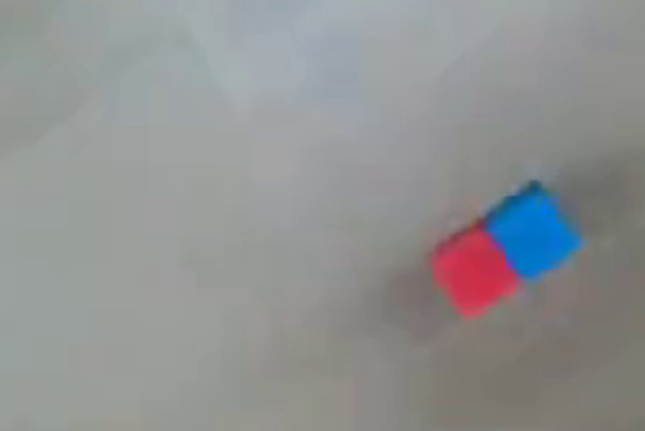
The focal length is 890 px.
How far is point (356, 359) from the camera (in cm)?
49.5
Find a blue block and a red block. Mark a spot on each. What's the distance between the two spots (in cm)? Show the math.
Blue block: pixel (541, 231), depth: about 44.9 cm
Red block: pixel (472, 267), depth: about 45.2 cm
Gap in the image plane: about 3.9 cm
Depth gap = 45.2 - 44.9 = 0.3 cm
Total distance = sqrt(gap in the image plane^2 + depth gap^2) = sqrt(3.9^2 + 0.3^2) = 3.9 cm
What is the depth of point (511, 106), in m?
0.47
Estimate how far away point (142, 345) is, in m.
0.49
